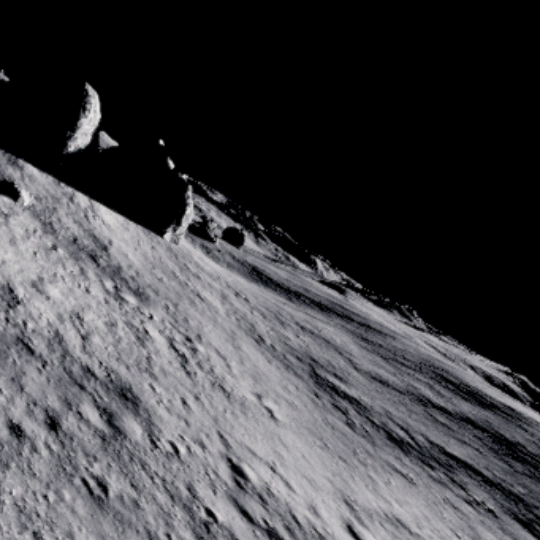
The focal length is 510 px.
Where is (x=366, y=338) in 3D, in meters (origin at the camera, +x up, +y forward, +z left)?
(-10.05, 73.33, -13.33)

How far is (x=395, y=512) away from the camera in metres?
20.4

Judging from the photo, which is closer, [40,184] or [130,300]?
[130,300]

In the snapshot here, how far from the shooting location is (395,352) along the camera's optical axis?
2740 inches

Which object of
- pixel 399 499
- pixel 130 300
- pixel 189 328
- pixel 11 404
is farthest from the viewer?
pixel 189 328

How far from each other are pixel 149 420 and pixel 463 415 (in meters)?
40.8

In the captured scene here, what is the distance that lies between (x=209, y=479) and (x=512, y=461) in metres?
34.9

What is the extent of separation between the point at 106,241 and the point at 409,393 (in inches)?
1181

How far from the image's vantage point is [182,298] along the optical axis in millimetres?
32657

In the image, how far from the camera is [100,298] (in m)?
22.9

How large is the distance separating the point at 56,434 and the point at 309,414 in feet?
56.0

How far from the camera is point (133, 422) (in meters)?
14.4

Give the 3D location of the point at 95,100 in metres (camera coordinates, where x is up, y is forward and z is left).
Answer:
(12.35, 38.13, 13.08)

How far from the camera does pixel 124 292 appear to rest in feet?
86.3

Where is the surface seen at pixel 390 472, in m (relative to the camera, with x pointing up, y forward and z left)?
(-10.13, 24.89, -5.88)

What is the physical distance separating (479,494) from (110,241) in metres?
27.4

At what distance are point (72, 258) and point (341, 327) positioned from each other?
181 feet

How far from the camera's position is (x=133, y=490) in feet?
37.2

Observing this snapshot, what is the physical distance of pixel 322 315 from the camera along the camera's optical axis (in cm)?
8104

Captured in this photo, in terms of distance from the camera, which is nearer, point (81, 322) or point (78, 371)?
point (78, 371)

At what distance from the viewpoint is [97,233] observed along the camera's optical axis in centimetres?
3303

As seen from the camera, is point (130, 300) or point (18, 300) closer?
point (18, 300)

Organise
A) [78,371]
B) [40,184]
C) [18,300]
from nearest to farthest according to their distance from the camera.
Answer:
[78,371], [18,300], [40,184]
